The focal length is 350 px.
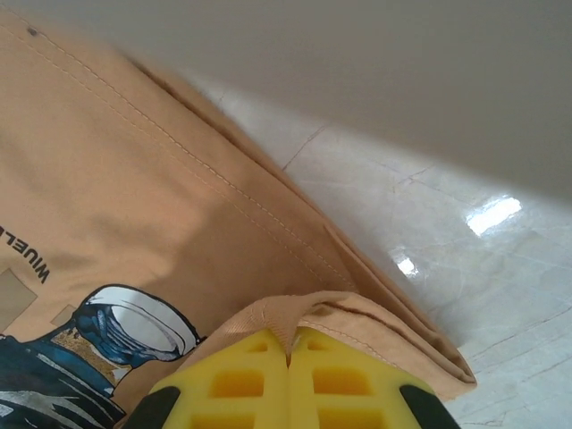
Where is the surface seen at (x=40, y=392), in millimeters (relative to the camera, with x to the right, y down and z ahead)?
(-127, 93, 183)

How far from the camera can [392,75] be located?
10.6cm

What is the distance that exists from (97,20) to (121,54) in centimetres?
1.1

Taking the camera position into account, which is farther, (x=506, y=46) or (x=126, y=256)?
(x=126, y=256)

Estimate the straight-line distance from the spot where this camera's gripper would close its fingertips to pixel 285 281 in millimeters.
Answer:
46

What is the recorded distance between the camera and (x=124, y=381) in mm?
175

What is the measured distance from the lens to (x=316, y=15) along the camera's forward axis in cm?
10.1

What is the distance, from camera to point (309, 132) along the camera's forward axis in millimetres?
116

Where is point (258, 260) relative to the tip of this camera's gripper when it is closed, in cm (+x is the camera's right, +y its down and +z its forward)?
(-1.0, -1.8, 4.3)

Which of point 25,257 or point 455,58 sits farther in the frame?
point 25,257

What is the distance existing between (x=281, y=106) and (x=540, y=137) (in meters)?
0.083

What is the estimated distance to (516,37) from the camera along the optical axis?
0.099 metres

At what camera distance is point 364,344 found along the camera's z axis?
132 mm

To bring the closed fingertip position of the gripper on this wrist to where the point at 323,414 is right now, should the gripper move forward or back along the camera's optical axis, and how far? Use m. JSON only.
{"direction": "back", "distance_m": 0.036}

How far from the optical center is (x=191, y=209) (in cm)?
12.9

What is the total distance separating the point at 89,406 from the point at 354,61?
0.682 feet

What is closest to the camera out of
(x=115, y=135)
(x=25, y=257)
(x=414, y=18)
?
(x=414, y=18)

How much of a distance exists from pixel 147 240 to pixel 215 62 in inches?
2.80

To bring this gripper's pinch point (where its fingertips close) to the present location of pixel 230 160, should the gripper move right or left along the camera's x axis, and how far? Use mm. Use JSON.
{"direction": "left", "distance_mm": 19}

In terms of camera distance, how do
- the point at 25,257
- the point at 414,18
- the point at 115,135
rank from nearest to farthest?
the point at 414,18 < the point at 115,135 < the point at 25,257

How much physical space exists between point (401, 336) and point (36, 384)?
184mm

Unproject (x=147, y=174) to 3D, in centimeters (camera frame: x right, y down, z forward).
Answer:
(-4.8, -1.5, 12.5)

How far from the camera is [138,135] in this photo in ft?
0.389

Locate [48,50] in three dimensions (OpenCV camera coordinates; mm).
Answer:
(-74, -53, 111)

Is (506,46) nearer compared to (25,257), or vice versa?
(506,46)

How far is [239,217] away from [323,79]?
2.17 inches

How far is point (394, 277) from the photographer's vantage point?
13.7 centimetres
